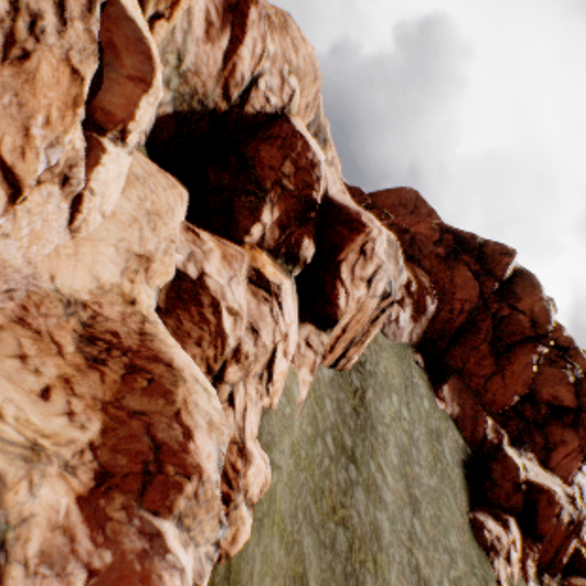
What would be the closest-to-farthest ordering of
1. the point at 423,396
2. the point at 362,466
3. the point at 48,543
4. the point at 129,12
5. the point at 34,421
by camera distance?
1. the point at 48,543
2. the point at 34,421
3. the point at 129,12
4. the point at 362,466
5. the point at 423,396

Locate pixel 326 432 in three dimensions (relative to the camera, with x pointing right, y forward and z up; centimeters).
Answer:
(141, 2469, -584)

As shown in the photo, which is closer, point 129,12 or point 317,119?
point 129,12

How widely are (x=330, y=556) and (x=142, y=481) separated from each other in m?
13.8

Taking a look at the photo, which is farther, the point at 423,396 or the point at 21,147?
the point at 423,396

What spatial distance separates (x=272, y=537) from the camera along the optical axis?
18.1 m

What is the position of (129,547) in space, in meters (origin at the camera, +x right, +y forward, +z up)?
(-2.68, 9.53, -4.18)

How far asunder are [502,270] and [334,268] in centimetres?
2832

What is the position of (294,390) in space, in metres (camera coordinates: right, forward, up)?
(0.07, 21.93, -3.65)

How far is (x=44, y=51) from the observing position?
7151 millimetres

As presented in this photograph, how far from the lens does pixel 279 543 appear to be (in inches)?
733

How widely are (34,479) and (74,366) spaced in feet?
8.00

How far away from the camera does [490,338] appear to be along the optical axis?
45500mm

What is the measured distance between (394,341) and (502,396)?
1333 cm

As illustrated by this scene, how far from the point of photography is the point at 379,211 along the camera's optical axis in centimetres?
5693

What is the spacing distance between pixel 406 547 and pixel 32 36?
27.0 m

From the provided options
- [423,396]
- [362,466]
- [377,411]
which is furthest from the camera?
[423,396]

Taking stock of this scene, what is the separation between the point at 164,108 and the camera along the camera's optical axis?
63.6 feet

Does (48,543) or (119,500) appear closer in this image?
(48,543)

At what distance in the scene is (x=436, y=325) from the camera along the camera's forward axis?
42.9m

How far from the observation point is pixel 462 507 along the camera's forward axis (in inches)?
1520

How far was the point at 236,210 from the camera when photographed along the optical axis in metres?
20.5

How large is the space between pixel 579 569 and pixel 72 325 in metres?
52.4
